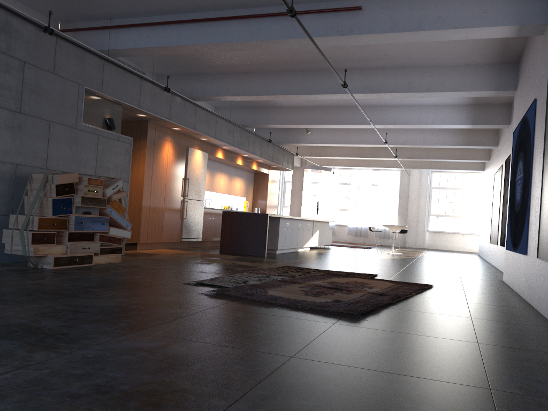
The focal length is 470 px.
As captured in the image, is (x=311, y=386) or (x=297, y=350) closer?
(x=311, y=386)

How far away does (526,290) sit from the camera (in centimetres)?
620

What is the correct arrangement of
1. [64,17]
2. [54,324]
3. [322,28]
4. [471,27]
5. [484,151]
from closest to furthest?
[54,324] < [471,27] < [322,28] < [64,17] < [484,151]

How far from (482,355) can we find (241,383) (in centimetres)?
175

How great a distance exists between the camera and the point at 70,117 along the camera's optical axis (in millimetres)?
7241

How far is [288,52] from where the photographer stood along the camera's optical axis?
29.0ft

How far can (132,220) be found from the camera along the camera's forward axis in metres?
9.90

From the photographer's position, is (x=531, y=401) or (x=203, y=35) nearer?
(x=531, y=401)

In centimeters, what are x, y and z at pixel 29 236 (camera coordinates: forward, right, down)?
(589, -329, 25)

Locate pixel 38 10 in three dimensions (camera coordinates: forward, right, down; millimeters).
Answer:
(7744, -4176, -3348)

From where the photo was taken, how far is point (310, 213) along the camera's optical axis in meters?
24.7

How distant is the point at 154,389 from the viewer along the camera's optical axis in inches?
84.9

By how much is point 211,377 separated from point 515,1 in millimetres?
5959

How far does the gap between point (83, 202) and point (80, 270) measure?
1015mm

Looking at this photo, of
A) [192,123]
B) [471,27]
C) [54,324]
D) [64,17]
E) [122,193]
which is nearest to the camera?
[54,324]

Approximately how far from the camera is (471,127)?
11.7 meters

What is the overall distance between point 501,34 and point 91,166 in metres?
6.42

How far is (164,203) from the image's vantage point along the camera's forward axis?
1062 centimetres

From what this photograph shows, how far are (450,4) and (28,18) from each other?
5597 millimetres

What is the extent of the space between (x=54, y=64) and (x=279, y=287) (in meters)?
4.68

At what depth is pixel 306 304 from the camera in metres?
4.54

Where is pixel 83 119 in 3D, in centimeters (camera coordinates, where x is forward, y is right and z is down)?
(764, -340, -156)
